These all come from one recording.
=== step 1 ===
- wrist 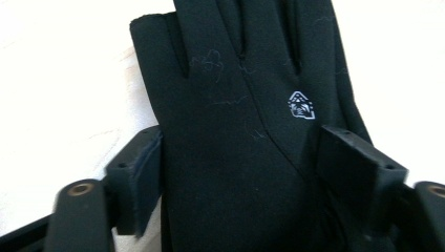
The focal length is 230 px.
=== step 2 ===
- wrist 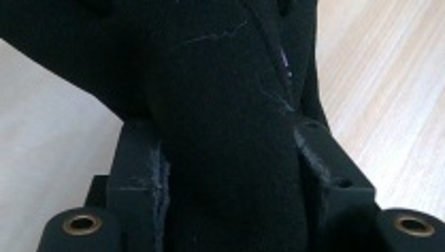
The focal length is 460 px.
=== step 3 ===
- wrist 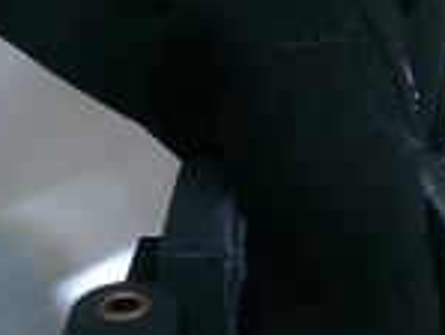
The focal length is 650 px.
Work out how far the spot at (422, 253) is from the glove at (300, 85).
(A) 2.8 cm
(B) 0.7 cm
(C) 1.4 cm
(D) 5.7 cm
(A) 2.8 cm

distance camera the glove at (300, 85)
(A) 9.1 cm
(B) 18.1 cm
(A) 9.1 cm

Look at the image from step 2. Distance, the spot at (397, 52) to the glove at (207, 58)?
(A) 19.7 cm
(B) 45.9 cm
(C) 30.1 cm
(A) 19.7 cm

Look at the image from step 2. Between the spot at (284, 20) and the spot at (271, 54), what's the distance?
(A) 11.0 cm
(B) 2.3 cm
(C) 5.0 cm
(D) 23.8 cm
(B) 2.3 cm

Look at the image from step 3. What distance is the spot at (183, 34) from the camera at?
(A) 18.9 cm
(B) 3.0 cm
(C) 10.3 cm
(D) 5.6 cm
(C) 10.3 cm

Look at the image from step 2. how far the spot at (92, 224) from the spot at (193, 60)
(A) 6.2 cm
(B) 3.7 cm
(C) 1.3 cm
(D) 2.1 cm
(B) 3.7 cm

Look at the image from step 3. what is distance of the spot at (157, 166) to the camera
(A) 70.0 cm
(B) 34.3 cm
(B) 34.3 cm

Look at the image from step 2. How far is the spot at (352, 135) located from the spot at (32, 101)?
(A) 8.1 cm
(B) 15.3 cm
(B) 15.3 cm

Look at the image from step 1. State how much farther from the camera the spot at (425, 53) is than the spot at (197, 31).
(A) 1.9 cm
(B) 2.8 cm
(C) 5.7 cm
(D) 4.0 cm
(D) 4.0 cm

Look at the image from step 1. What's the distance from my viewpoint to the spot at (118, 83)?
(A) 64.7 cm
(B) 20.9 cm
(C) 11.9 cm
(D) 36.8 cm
(C) 11.9 cm

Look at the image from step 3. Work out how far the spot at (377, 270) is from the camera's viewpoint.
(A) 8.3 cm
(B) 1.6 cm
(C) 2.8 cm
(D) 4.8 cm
(A) 8.3 cm

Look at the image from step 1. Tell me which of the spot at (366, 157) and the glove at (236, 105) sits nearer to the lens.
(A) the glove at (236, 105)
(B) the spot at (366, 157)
(B) the spot at (366, 157)

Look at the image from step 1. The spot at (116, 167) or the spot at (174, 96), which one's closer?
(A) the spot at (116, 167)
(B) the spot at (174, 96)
(A) the spot at (116, 167)

